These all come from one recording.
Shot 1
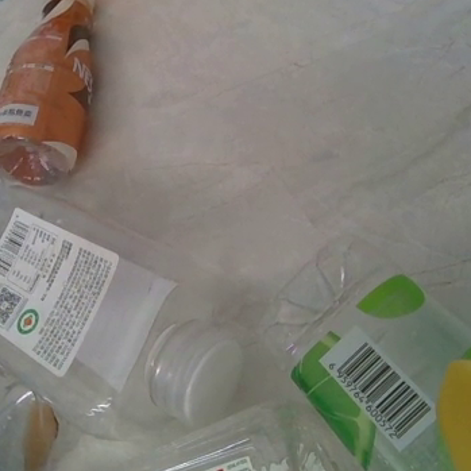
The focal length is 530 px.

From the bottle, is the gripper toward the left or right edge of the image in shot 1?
Right
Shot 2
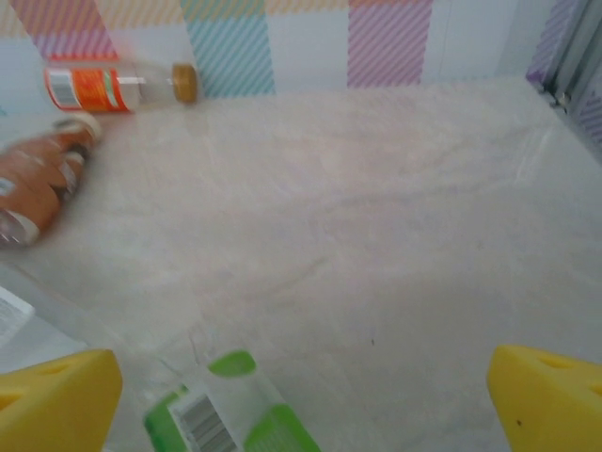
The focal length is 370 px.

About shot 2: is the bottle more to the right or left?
Left
